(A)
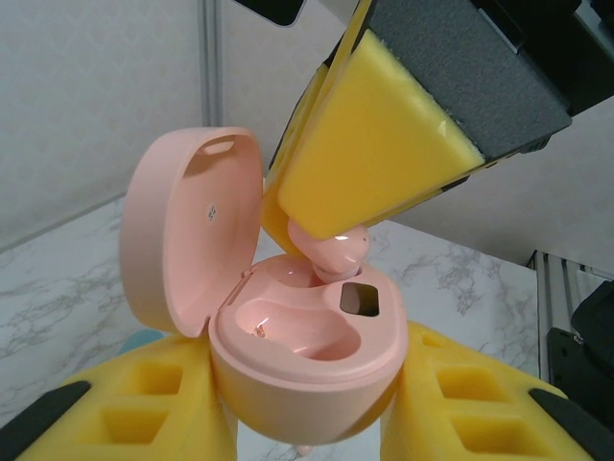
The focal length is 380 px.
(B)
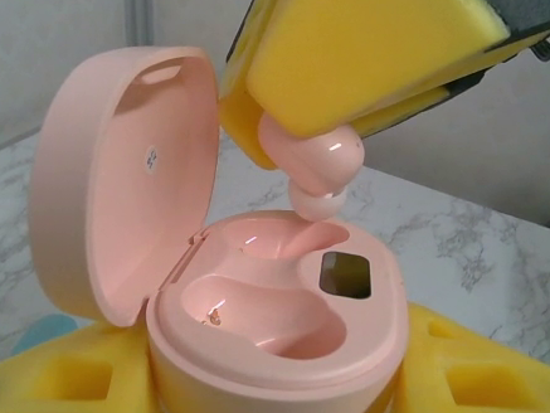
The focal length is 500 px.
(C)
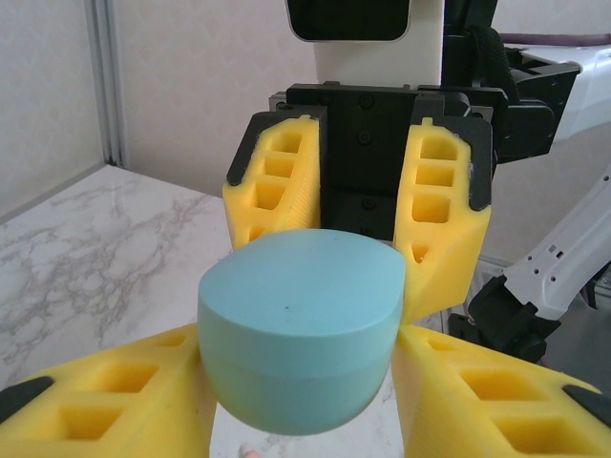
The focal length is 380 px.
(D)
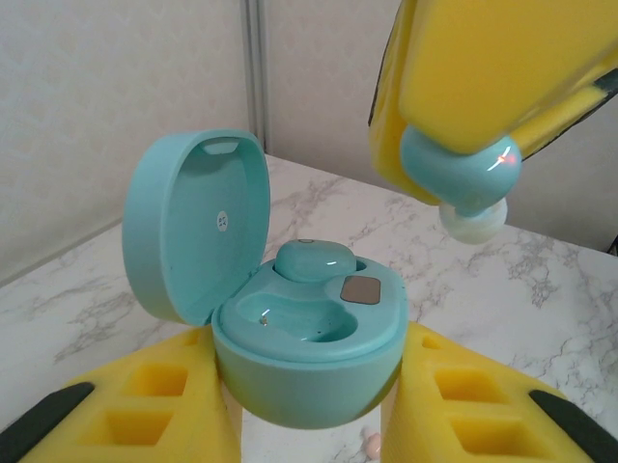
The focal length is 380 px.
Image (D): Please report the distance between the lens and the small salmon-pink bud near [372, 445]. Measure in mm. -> About 331 millimetres.
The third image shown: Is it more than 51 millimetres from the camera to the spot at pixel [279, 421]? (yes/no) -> Yes.
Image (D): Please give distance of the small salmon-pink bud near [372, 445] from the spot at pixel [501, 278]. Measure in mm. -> About 317 millimetres.
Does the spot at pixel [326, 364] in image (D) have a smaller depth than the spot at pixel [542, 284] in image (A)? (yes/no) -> Yes.
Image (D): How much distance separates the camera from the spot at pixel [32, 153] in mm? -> About 505 millimetres.
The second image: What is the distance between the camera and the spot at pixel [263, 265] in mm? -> About 88 millimetres.
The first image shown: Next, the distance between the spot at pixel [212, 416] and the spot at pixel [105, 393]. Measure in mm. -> About 18 millimetres.
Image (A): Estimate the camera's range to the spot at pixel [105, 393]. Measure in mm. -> About 60 millimetres.
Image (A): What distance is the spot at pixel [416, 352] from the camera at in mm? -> About 74 millimetres.
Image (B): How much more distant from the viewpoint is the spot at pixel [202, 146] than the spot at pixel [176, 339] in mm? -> About 37 millimetres.
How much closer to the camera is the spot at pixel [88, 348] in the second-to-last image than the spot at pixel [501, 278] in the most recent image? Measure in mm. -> 86 millimetres.
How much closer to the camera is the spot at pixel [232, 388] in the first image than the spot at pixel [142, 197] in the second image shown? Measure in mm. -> 21 millimetres.
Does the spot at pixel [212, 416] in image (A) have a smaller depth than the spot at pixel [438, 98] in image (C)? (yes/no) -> Yes.
